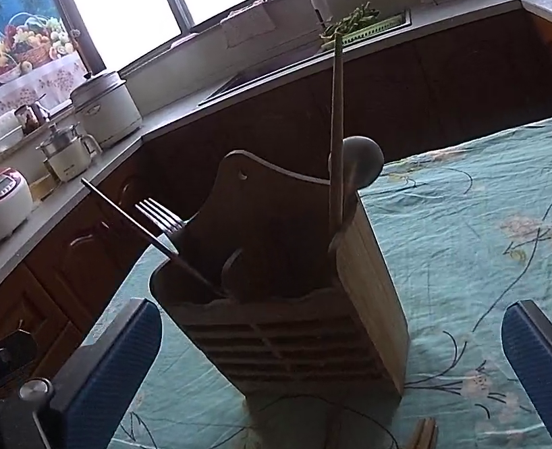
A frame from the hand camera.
Of the wooden utensil holder located at column 293, row 300 and the point at column 32, row 192, nearest the camera position is the wooden utensil holder located at column 293, row 300.
In the real scene, the wooden utensil holder located at column 293, row 300 and the point at column 32, row 192 are separated by 1.580m, point to point.
Compared with the point at column 533, row 344, the point at column 544, row 155 is farther from the lens by 0.313m.
The camera's distance to the point at column 314, row 69 comes out to 1.210m.
